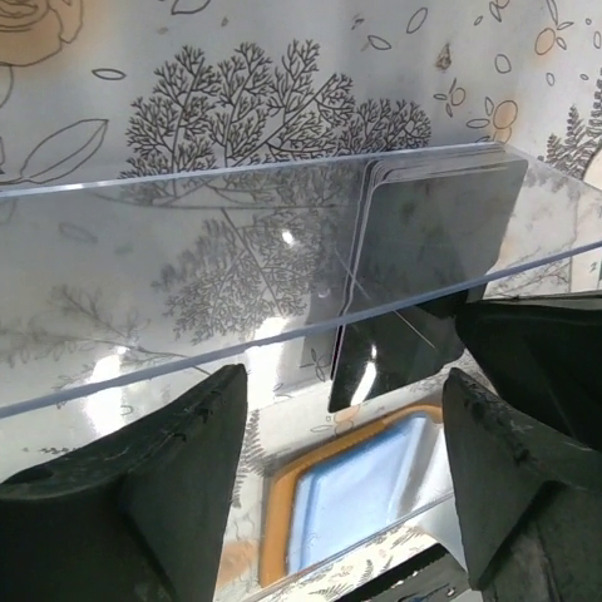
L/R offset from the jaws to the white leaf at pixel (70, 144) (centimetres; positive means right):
-5.6
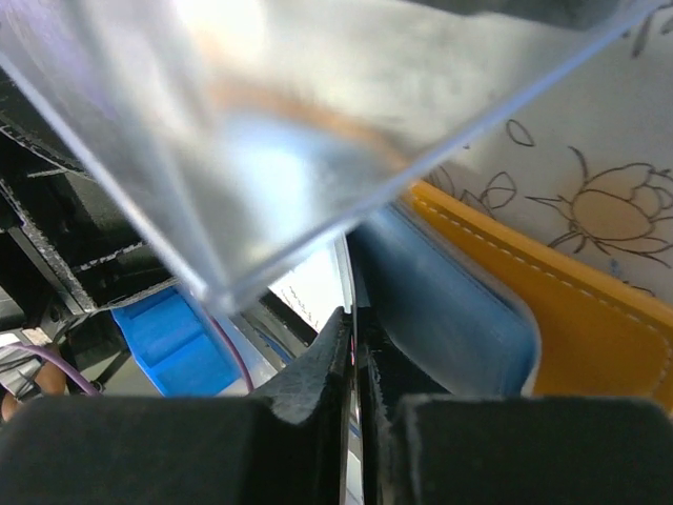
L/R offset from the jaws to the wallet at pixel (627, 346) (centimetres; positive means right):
5.3
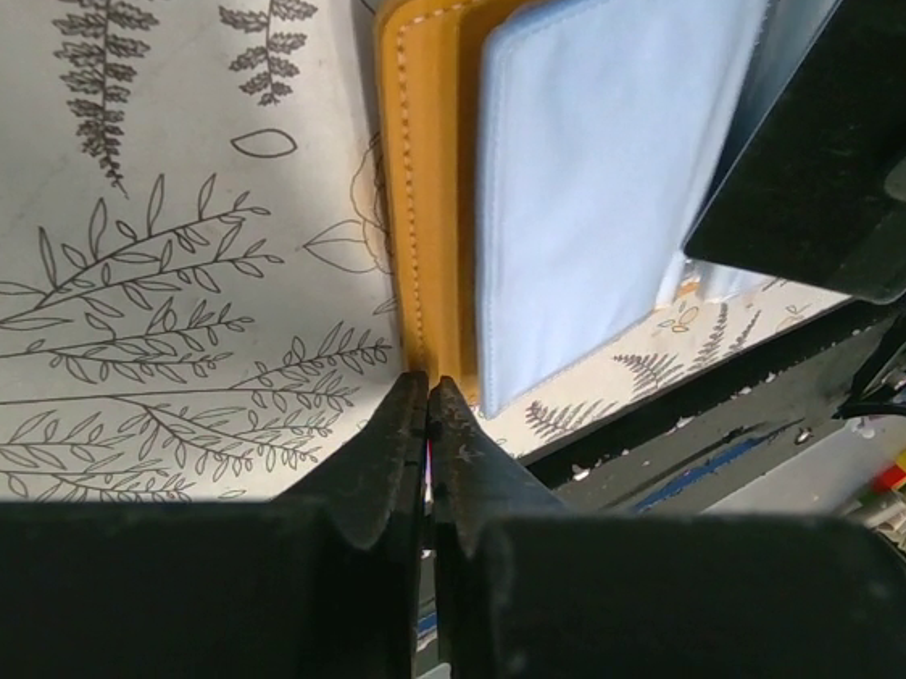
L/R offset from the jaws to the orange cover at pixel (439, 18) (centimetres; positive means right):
0.3
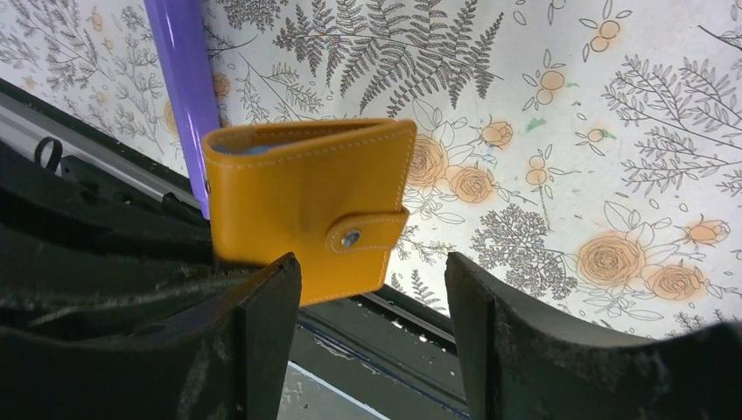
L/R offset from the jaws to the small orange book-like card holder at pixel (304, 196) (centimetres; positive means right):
-2.5
